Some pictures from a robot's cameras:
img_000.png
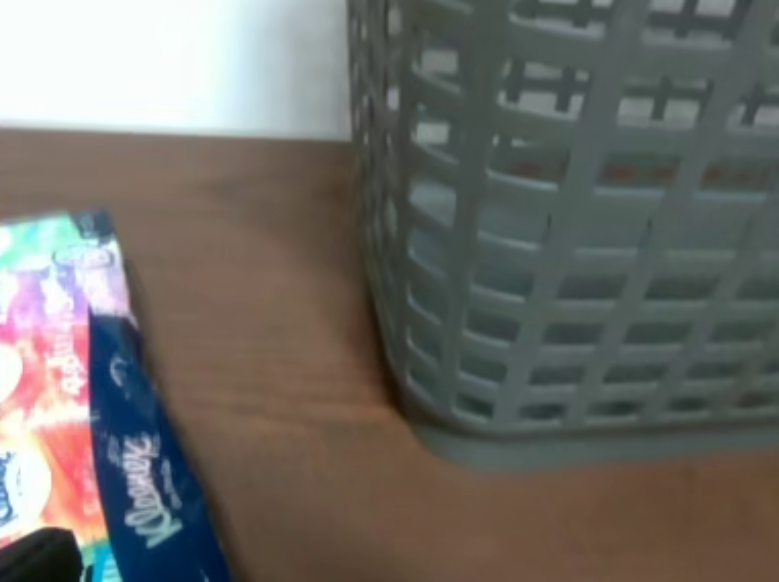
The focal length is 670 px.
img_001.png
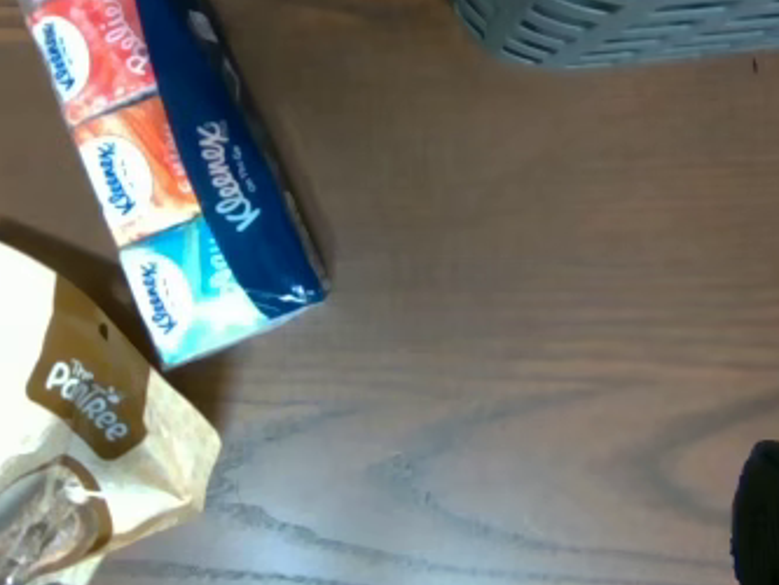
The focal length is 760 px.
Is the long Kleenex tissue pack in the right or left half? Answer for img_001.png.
left
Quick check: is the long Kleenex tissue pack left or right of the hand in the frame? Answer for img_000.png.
left
